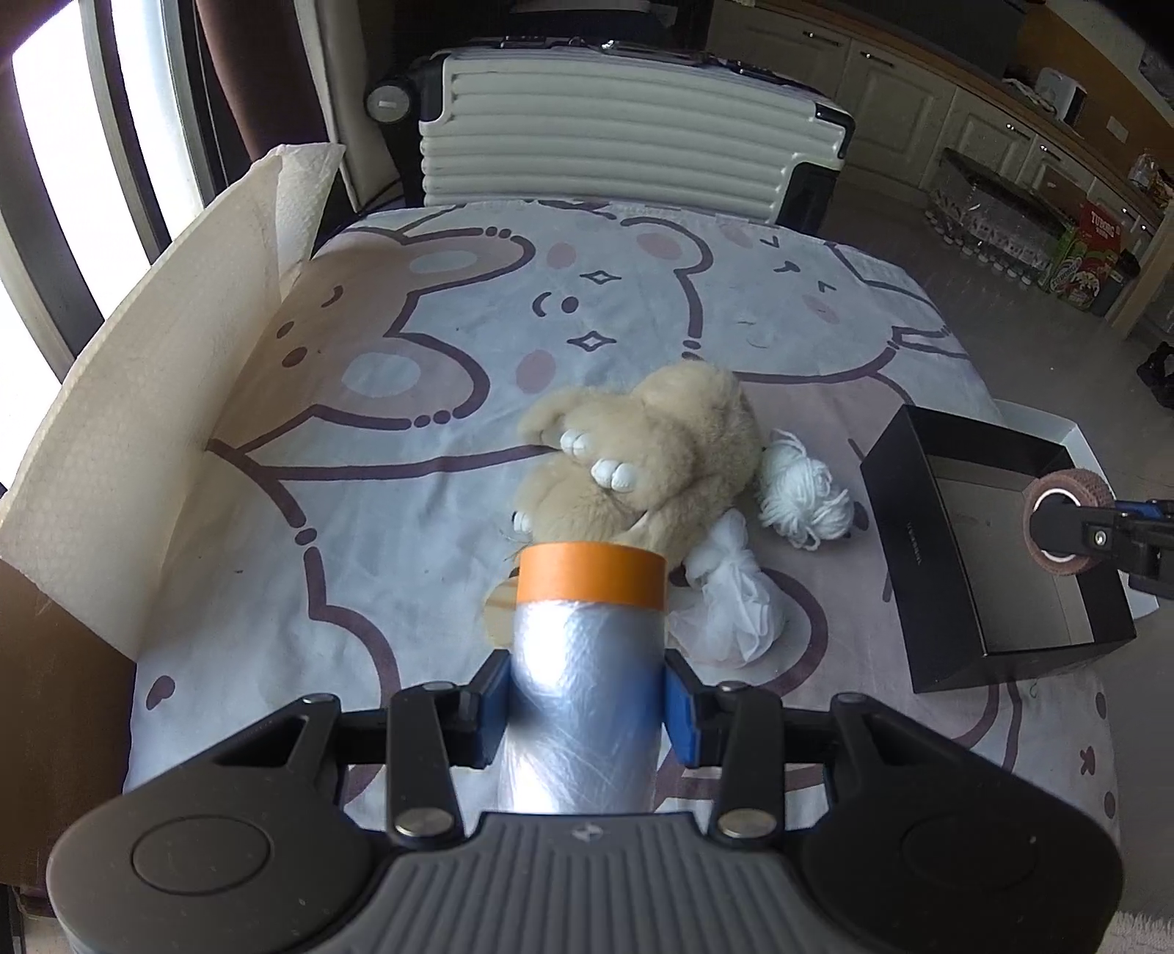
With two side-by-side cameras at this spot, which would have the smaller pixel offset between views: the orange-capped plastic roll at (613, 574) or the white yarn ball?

The white yarn ball

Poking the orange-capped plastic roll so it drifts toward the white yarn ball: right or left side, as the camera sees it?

Left

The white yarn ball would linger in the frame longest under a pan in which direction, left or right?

Right

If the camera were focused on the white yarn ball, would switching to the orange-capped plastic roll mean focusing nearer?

Yes

